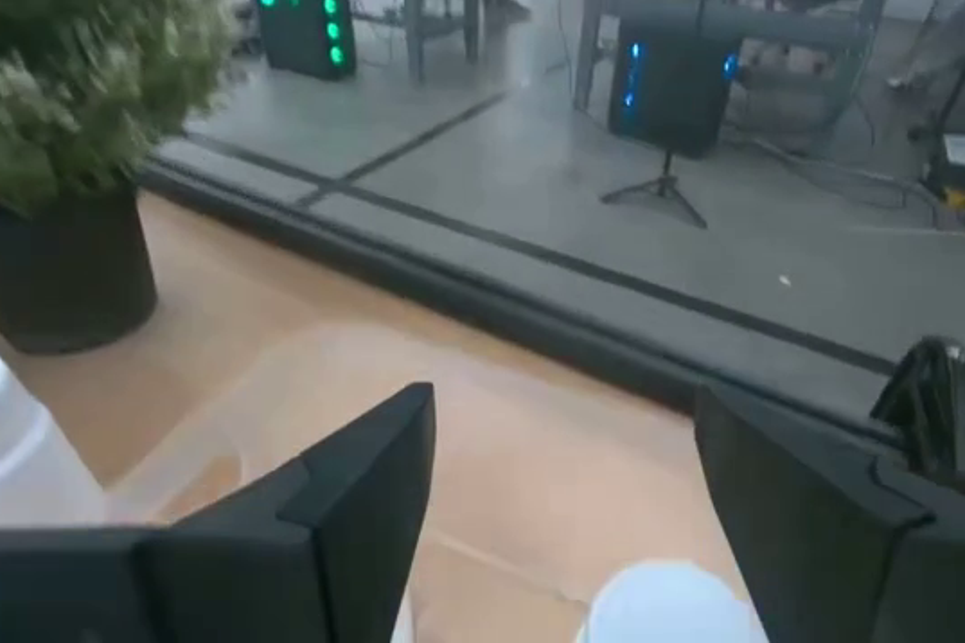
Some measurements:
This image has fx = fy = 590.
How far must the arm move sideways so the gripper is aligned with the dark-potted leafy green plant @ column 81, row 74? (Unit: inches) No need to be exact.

6 to the left

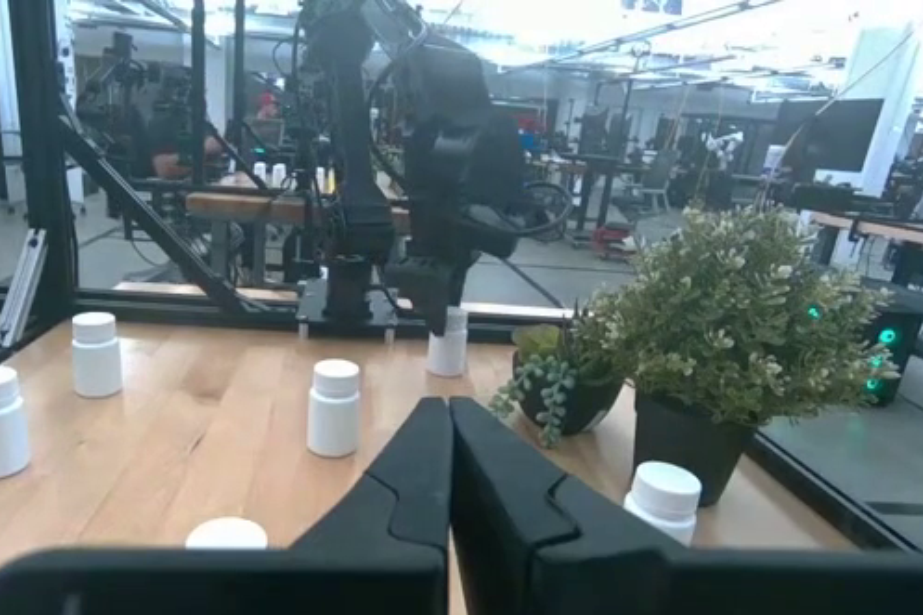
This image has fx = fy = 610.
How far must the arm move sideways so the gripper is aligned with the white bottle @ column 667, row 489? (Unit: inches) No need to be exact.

6 to the right

